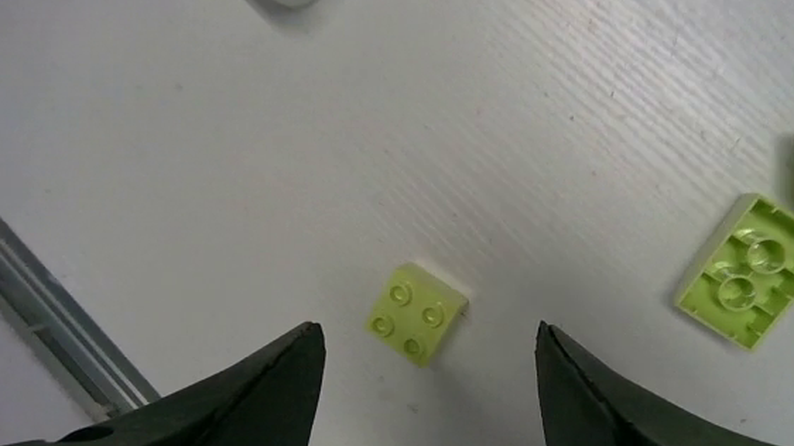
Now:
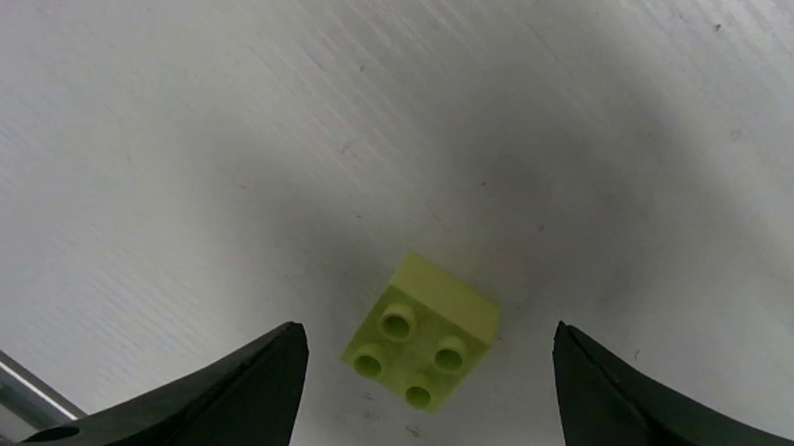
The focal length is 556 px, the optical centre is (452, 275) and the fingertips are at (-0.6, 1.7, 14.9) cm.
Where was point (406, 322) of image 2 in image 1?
[405, 292]
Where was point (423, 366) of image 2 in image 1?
[415, 329]
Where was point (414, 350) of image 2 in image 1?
[409, 315]
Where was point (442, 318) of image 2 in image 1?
[427, 291]
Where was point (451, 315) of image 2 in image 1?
[433, 292]
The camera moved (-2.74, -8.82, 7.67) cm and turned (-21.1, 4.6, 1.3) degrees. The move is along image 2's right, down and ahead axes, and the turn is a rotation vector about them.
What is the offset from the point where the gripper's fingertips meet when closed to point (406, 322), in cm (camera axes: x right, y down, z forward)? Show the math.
Match in image 1: (405, 292)
Lens distortion: small
Corrected for the turn = (405, 292) rotated by (21.1, -4.6, -1.3) degrees = (353, 80)
Shift in y = 80 - 322 = -242 px
Pixels from centre = 80 - 275 = -195 px
Depth = (focal length * move down - pixels from centre * move ahead) / shift = (556 * (-8.82) - (-195) * 7.67) / (-242) = (-4903.92 - (-1495.65)) / (-242) = -3408.27 / (-242) = 14.1 cm
Right of the camera = (x - centre x) * depth / focal length = (406 - 452) * 14.1 / 556 = -1.2 cm
Down from the camera = (y - centre y) * depth / focal length = (322 - 275) * 14.1 / 556 = 1.2 cm
Offset = (right, down, depth) - fingertips = (-1.2, 1.2, 14.1) - (-0.6, 1.7, 14.9) = (-0.6, -0.5, -0.8) cm
Between the fingers? maybe
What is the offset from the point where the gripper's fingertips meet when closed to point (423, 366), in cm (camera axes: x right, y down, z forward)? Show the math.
Match in image 1: (415, 329)
Lens distortion: small
Corrected for the turn = (415, 329) rotated by (21.1, -4.6, -1.3) degrees = (366, 121)
Shift in y = 121 - 366 = -245 px
Pixels from centre = 121 - 275 = -154 px
Depth = (focal length * move down - pixels from centre * move ahead) / shift = (556 * (-8.82) - (-154) * 7.67) / (-245) = (-4903.92 - (-1181.18)) / (-245) = -3722.74 / (-245) = 15.2 cm
Right of the camera = (x - centre x) * depth / focal length = (423 - 452) * 15.2 / 556 = -0.8 cm
Down from the camera = (y - centre y) * depth / focal length = (366 - 275) * 15.2 / 556 = 2.5 cm
Offset = (right, down, depth) - fingertips = (-0.8, 2.5, 15.2) - (-0.6, 1.7, 14.9) = (-0.2, 0.8, 0.3) cm
Between the fingers? yes
